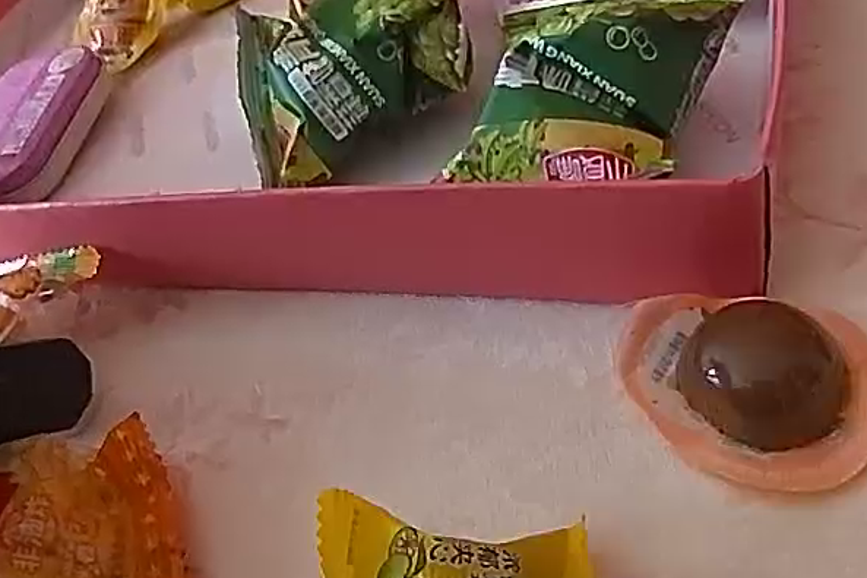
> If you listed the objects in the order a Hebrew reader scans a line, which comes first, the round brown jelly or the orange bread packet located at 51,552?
The round brown jelly.
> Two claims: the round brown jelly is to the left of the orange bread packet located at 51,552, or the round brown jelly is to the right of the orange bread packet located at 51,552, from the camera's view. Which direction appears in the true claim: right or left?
Right.
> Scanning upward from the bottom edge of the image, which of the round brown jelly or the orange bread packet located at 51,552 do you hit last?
The round brown jelly.
